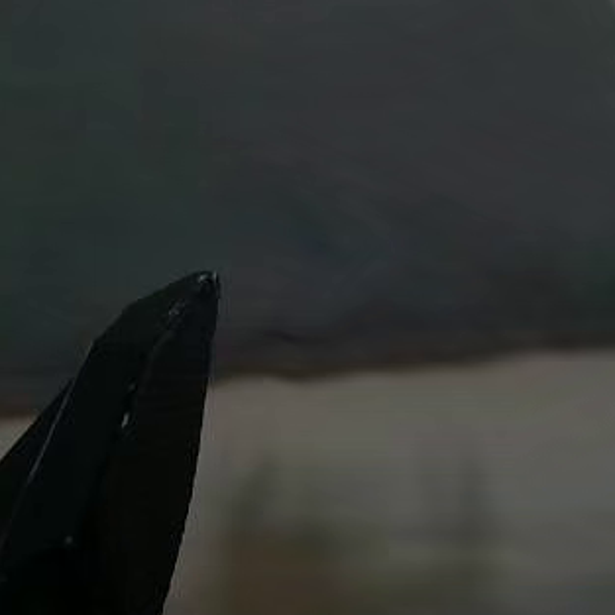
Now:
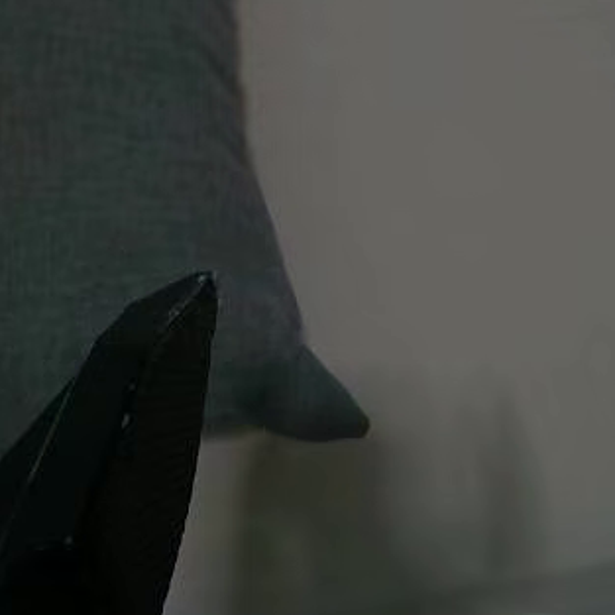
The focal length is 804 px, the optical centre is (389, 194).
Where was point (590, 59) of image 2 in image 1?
out of view
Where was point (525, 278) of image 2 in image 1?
out of view
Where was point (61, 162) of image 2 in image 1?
[574, 100]
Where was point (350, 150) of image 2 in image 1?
out of view
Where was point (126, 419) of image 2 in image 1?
on the gripper
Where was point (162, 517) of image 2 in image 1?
on the gripper
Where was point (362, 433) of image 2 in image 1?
out of view
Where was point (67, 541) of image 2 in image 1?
on the gripper
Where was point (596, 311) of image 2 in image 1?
out of view
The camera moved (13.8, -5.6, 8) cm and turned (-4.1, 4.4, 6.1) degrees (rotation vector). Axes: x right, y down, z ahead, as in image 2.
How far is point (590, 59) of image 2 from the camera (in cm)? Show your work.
Same point in image 1: out of view, so can't triangulate
Estimated depth ≈ 39.0 cm
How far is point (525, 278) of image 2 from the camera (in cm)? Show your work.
Same point in image 1: out of view, so can't triangulate
Estimated depth ≈ 31.9 cm
